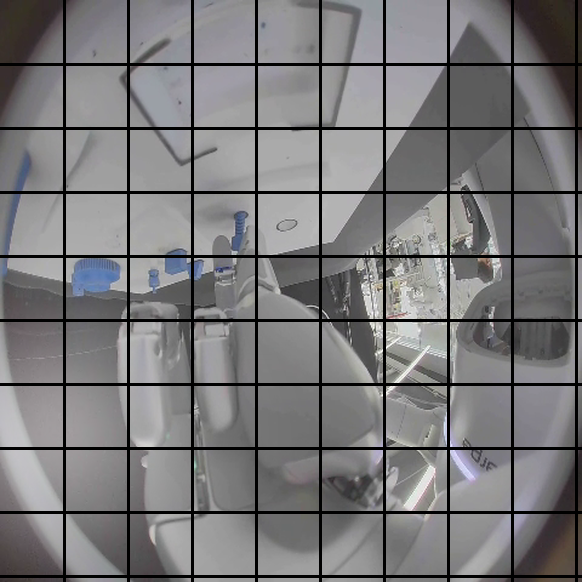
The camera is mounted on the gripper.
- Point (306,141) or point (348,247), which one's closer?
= point (306,141)
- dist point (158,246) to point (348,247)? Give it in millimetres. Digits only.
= 328
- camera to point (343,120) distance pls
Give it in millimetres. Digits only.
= 65
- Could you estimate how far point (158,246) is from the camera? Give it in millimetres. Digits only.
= 128
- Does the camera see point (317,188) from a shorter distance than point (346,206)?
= Yep
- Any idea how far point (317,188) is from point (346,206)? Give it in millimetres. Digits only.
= 56
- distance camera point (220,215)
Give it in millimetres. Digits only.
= 118
